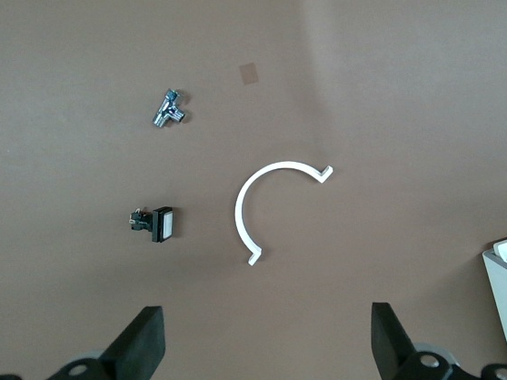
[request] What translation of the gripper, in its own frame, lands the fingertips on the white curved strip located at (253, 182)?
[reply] 5.0 cm to the left, then 2.2 cm up, then 39.4 cm forward
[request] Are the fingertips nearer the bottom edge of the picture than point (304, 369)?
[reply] no
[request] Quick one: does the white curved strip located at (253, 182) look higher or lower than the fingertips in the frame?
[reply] higher
